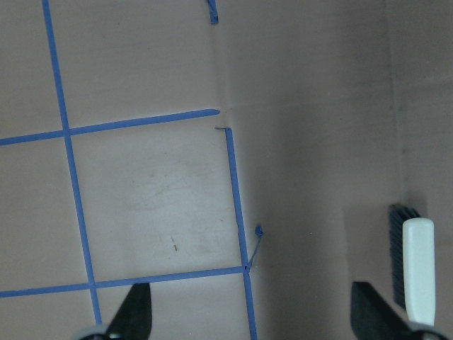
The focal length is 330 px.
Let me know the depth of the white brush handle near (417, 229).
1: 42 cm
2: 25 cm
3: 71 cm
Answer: 1
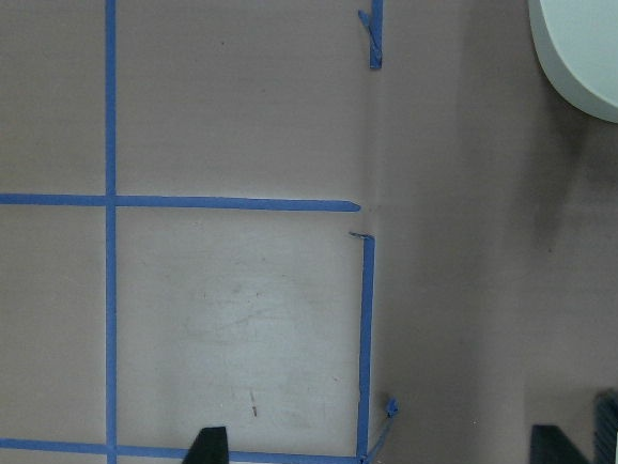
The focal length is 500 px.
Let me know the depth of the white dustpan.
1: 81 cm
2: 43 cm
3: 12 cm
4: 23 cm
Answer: 2
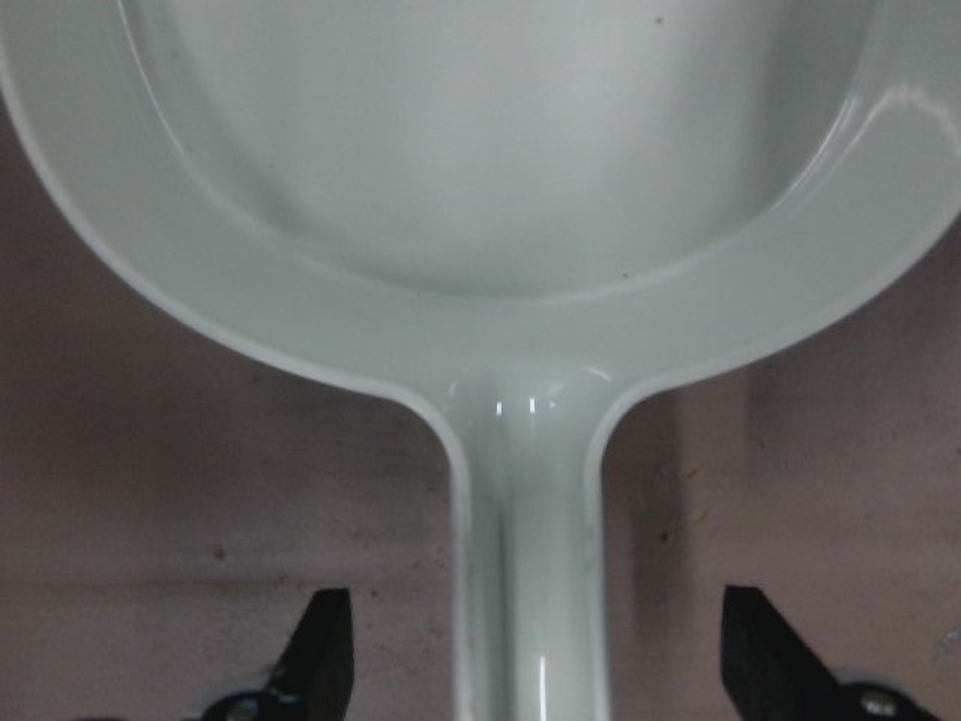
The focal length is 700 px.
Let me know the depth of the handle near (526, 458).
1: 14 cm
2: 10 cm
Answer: 1
